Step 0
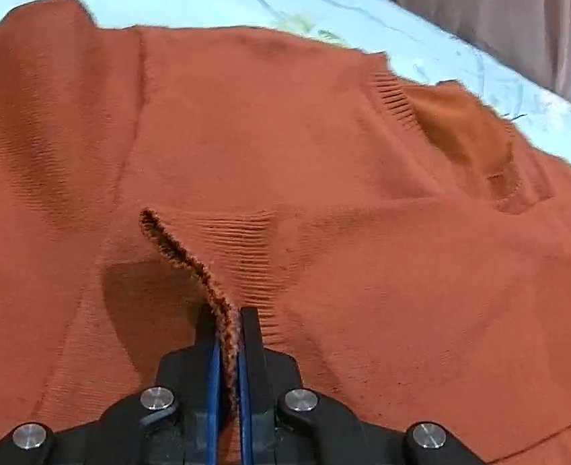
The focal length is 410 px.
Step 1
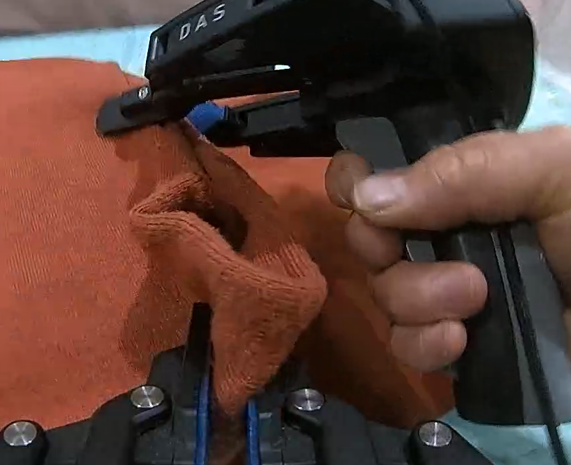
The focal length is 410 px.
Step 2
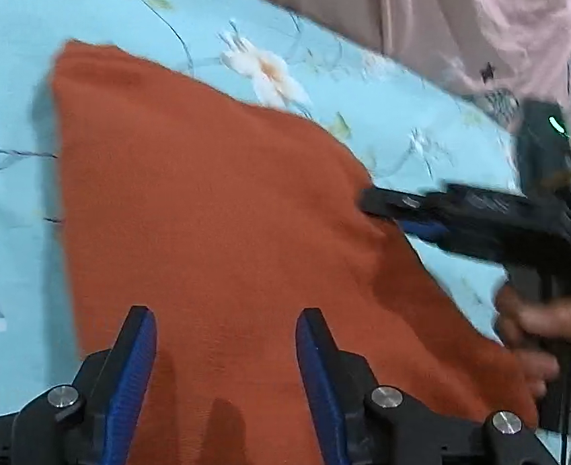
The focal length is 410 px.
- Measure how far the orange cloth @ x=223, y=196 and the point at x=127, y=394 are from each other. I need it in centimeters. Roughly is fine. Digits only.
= 15
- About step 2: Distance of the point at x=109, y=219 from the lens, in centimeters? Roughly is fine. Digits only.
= 17
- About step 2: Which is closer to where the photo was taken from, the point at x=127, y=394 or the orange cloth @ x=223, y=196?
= point at x=127, y=394
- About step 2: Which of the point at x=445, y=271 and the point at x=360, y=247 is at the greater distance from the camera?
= point at x=445, y=271
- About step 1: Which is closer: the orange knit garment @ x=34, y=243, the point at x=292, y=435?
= point at x=292, y=435
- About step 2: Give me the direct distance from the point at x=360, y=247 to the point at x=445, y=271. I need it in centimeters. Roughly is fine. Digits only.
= 14
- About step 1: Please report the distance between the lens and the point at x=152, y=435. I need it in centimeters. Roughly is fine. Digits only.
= 7
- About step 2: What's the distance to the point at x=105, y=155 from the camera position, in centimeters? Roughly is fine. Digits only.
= 19
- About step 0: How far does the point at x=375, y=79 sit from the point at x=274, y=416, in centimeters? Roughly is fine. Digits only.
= 24
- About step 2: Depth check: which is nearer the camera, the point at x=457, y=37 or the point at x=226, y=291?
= point at x=226, y=291
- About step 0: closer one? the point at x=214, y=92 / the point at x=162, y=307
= point at x=162, y=307
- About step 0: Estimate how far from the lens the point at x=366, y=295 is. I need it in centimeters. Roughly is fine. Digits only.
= 18
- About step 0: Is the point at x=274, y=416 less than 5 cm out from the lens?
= No
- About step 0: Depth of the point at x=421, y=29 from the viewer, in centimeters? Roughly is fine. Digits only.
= 35
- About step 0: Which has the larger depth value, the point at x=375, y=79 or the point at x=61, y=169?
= point at x=375, y=79
